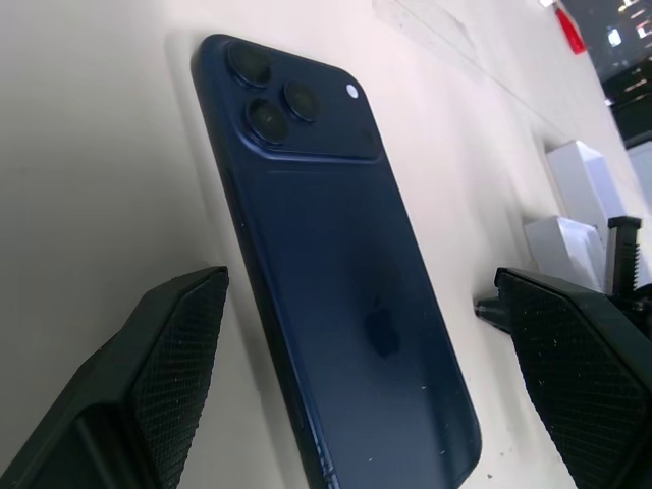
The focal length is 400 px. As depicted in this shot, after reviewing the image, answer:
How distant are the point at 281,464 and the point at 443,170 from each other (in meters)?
0.16

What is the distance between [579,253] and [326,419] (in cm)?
23.2

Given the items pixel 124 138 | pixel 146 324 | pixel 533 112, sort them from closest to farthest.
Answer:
pixel 146 324, pixel 124 138, pixel 533 112

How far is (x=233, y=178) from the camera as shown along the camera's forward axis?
4.27 inches

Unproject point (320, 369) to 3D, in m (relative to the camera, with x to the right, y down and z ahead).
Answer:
(-0.002, 0.032, 0.105)

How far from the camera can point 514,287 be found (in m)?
0.09

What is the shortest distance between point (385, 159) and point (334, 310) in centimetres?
7.1

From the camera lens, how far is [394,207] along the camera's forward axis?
0.501ft

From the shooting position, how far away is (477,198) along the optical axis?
22.5 centimetres

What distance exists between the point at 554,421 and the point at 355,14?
0.647 ft

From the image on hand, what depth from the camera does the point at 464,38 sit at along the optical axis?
294mm

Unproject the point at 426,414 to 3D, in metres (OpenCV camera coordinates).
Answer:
(0.032, 0.055, 0.130)

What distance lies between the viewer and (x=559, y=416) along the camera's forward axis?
0.247 feet

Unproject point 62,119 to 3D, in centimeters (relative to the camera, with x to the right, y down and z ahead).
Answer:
(-6.2, -3.0, 9.1)

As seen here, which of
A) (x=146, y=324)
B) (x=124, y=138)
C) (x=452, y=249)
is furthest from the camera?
(x=452, y=249)

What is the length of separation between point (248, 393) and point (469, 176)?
17.9 centimetres

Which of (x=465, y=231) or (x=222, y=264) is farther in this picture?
(x=465, y=231)

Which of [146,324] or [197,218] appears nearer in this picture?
[146,324]

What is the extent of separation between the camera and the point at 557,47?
526mm

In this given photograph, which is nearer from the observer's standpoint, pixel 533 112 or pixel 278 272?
pixel 278 272

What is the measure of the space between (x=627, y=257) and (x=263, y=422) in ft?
0.66

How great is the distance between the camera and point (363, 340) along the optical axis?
0.390 feet

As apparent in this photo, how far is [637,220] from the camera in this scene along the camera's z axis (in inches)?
8.06
